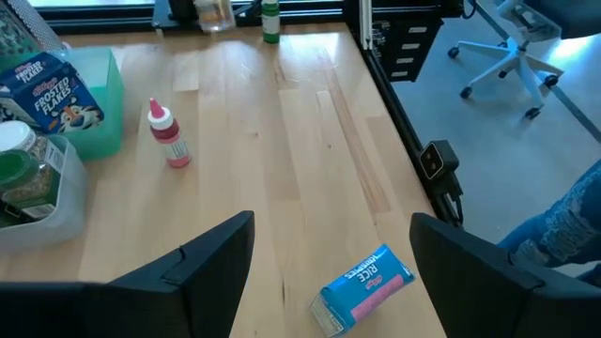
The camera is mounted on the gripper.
Q1. If the red-capped bottle near (x=163, y=123) were slid to the blue cereal box near (x=353, y=295), which way would it move in the image, down or up?
A1. down

Q2. Is it left or right that the red-capped bottle near (x=163, y=123) needs to move in order to be horizontally centred in the image?
A2. right

Q3. Based on the image, should the gripper go right or left to steer clear of the blue cereal box near (x=353, y=295)?
A3. left

Q4. Toward the blue cereal box near (x=353, y=295): does the red-capped bottle near (x=163, y=123) go closer to the camera or farther from the camera?
A4. closer

